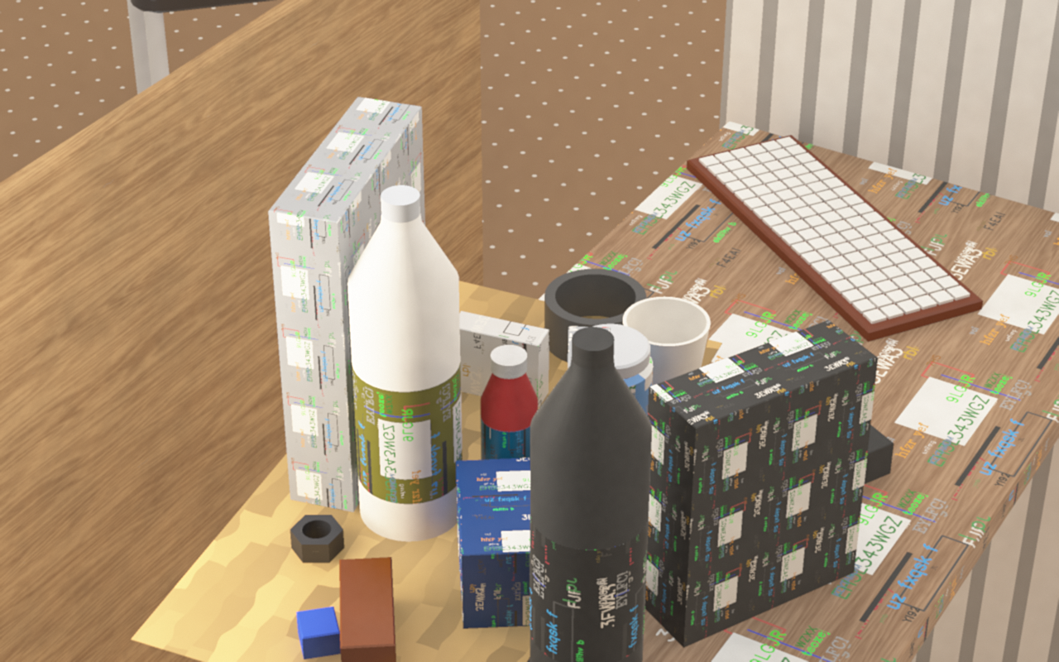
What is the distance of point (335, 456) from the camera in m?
1.846

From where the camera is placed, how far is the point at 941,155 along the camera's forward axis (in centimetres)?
232.1

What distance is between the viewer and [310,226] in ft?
5.646

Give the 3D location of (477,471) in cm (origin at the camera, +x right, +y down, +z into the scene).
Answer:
(-4.2, 11.4, 179.8)

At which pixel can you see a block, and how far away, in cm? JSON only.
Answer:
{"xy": [318, 632], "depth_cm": 171.6}

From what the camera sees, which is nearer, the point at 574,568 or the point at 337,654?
the point at 574,568

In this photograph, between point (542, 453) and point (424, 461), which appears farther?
point (424, 461)

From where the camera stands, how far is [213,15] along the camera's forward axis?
4205mm

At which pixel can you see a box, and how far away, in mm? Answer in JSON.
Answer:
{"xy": [756, 479], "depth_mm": 1683}

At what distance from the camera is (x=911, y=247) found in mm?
2196

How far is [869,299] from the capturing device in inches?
83.44

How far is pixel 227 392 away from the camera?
2.342 metres

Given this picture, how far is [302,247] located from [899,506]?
56.1 cm

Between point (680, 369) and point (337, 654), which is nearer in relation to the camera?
point (337, 654)

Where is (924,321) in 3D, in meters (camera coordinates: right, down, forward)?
(0.378, -0.009, 2.105)

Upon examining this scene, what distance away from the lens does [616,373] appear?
1560 mm

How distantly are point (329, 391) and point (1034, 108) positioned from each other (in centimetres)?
84.7

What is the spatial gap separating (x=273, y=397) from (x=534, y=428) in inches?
35.10

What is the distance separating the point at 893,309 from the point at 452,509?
0.514 metres
